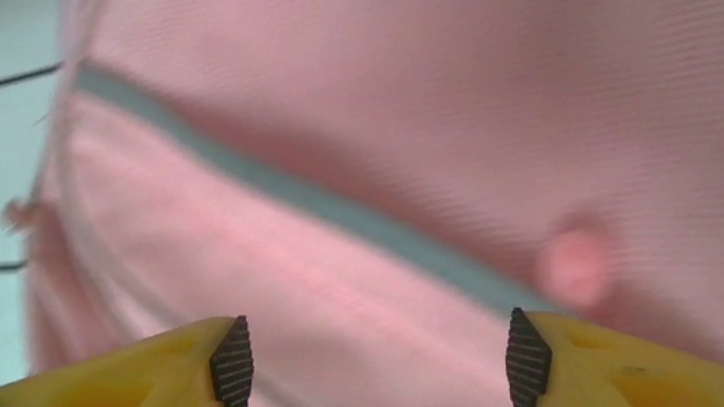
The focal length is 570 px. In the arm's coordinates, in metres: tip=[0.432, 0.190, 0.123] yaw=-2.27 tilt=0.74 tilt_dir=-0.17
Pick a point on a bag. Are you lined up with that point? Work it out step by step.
Bag: at (402, 87)
Going straight down, the gripper lands at: (471, 300)
Gap right in the picture ≈ -0.014 m
Gap up in the picture ≈ 0.056 m
Picture right, in the arm's axes = (cos(yaw), sin(yaw)) = (cos(-2.27), sin(-2.27)) = (-0.644, -0.765)
Picture up, in the arm's axes = (-sin(yaw), cos(yaw)) = (0.765, -0.644)
Move = gap right × picture right + gap up × picture up = -0.014 × (-0.644, -0.765) + 0.056 × (0.765, -0.644) = (0.052, -0.025) m
Goal = tip + move = (0.432, 0.190) + (0.052, -0.025) = (0.484, 0.165) m
Distance to move = √(0.052² + (-0.025)²) = 0.058 m
Lined up (within 0.02 m)? 0.058 ≥ 0.02, so no
